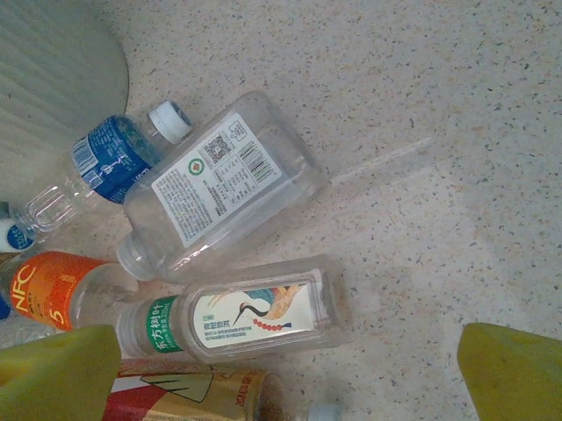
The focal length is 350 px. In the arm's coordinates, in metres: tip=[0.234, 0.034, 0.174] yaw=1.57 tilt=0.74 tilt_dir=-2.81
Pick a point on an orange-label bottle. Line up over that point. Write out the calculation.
Orange-label bottle: at (46, 282)
Going straight down, the gripper lands at: (344, 315)
Error right in the picture ≈ -0.212 m
Error up in the picture ≈ 0.021 m
Picture right, in the arm's axes = (cos(yaw), sin(yaw)) = (cos(1.57), sin(1.57)) = (0.001, 1.000)
Picture up, in the arm's axes = (-sin(yaw), cos(yaw)) = (-1.000, 0.001)
Move = error right × picture right + error up × picture up = -0.212 × (0.001, 1.000) + 0.021 × (-1.000, 0.001) = (-0.021, -0.212) m
New position = tip + move = (0.234, 0.034) + (-0.021, -0.212) = (0.213, -0.178) m
Length of the move = √((-0.021)² + (-0.212)²) = 0.213 m
Lined up to begin with (within 0.02 m)? 0.213 ≥ 0.02, so no
